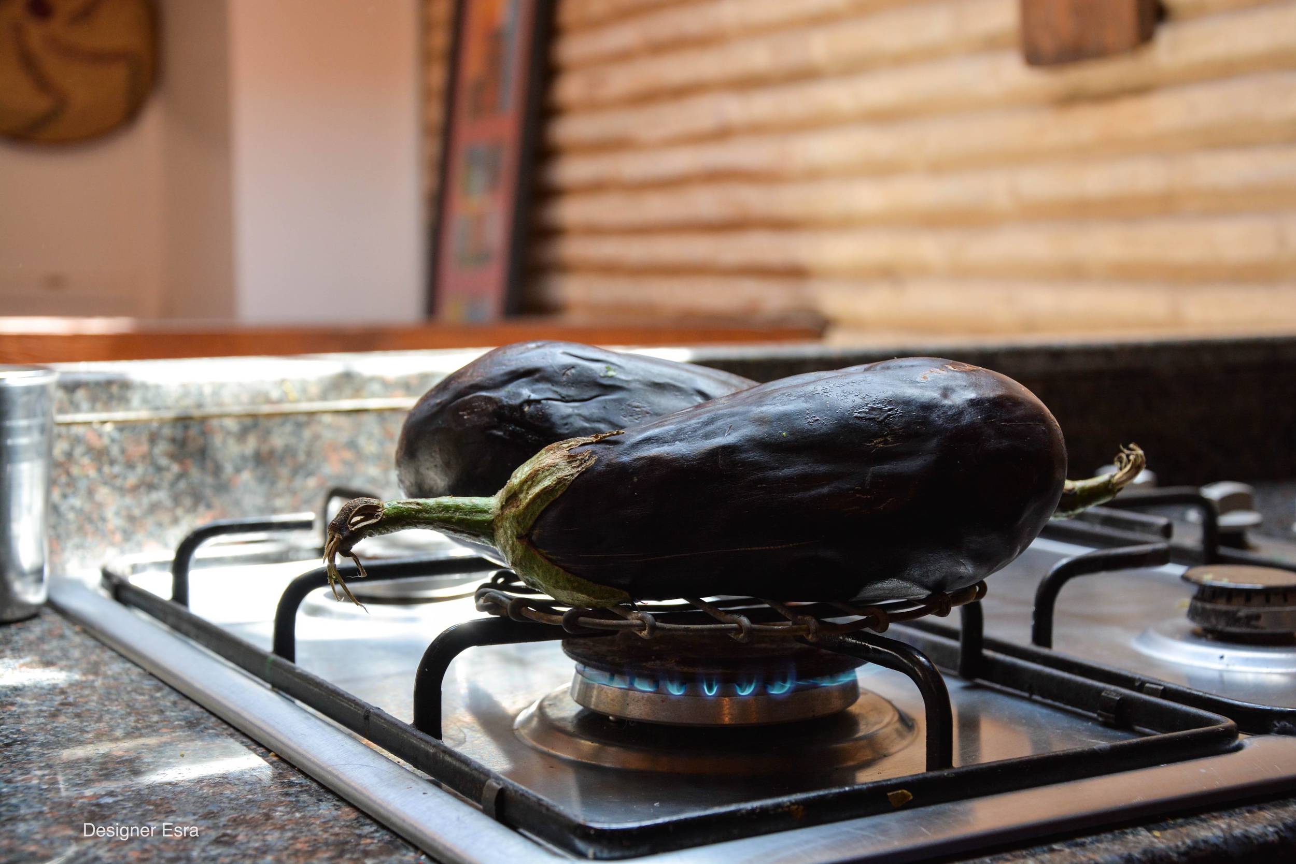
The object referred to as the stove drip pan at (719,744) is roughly 12.5 cm long.
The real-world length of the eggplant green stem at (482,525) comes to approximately 9.0 cm.
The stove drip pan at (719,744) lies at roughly 63.8 cm from the camera.
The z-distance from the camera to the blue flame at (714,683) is 63.9 cm.
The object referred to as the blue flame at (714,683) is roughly 8.6 cm long.
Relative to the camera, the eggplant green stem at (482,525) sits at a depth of 60.4 cm.
